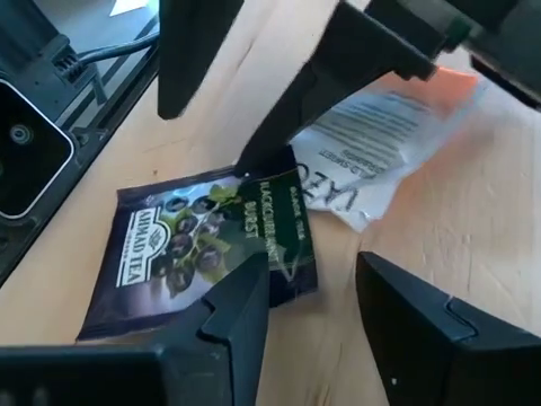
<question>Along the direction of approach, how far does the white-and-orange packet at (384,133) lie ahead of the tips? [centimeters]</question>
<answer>4.0</answer>
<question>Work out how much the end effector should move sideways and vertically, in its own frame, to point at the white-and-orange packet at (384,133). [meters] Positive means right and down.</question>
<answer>[+0.027, -0.032]</answer>
